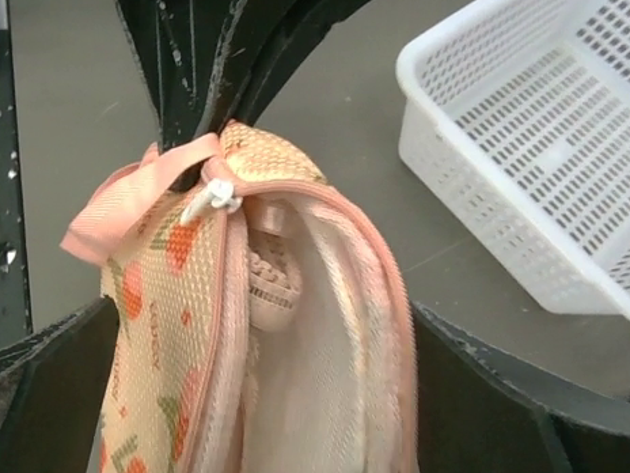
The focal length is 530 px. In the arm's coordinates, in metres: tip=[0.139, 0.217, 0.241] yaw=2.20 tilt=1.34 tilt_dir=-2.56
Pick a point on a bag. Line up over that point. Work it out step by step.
Bag: pixel (260, 408)
Spot straight below the gripper: (254, 312)
Gap right in the image ≈ 0.003 m
Gap up in the image ≈ -0.025 m
Image right, in the arm's axes = (cos(yaw), sin(yaw)) = (cos(2.20), sin(2.20)) = (-0.589, 0.808)
Image up, in the arm's axes = (-sin(yaw), cos(yaw)) = (-0.808, -0.589)
Move = gap right × image right + gap up × image up = 0.003 × (-0.589, 0.808) + (-0.025) × (-0.808, -0.589) = (0.018, 0.017) m
New position = tip + move = (0.139, 0.217) + (0.018, 0.017) = (0.157, 0.234) m
Length of the move = √(0.018² + 0.017²) = 0.025 m
Lined up to begin with (within 0.02 m)? 0.025 ≥ 0.02, so no
